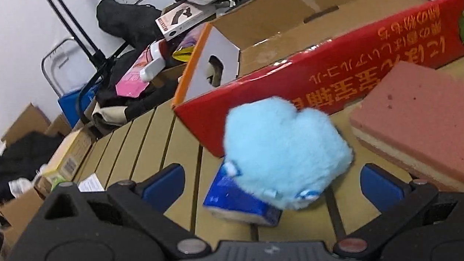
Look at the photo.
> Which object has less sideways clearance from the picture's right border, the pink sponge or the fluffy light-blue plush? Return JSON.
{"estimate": "the pink sponge"}
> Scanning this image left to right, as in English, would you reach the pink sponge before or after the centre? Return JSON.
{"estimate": "after"}
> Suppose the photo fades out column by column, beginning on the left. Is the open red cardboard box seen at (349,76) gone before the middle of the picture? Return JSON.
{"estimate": "no"}
